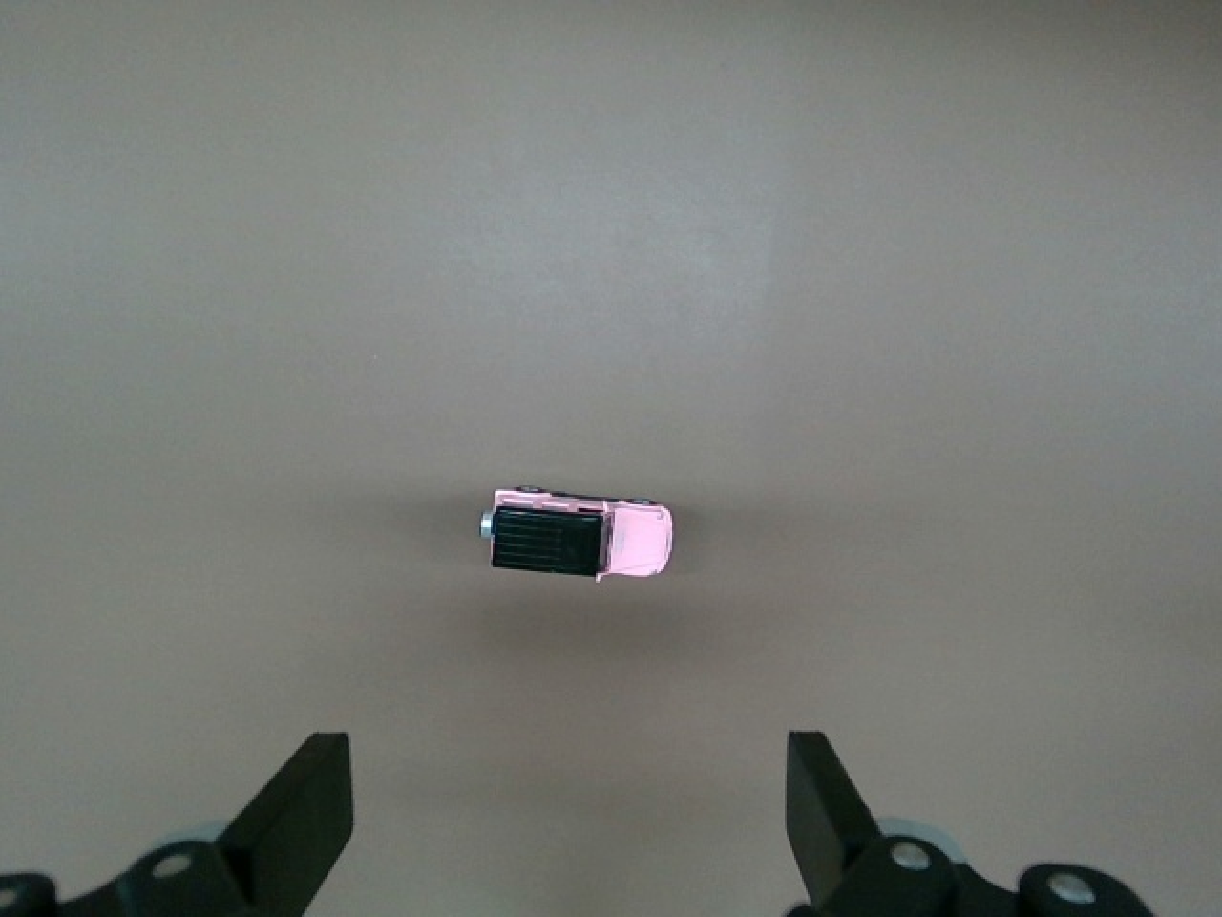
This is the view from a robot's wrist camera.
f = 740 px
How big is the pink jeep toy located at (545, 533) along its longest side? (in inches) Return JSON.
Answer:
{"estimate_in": 5}
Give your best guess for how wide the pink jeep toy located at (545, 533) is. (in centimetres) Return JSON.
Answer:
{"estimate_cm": 5}
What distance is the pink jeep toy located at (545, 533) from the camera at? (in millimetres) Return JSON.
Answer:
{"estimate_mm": 489}
